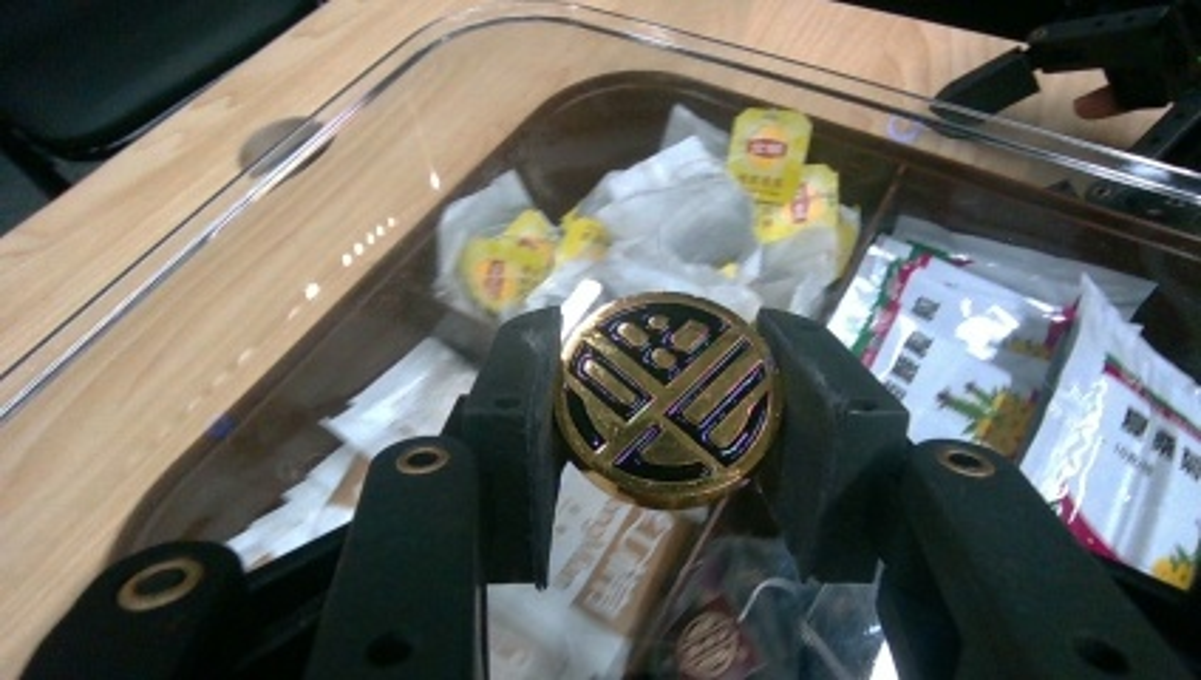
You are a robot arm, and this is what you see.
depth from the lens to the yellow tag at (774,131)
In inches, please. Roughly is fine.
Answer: Roughly 9 in from the viewpoint.
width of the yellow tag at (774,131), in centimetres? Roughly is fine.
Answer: 3 cm, roughly.
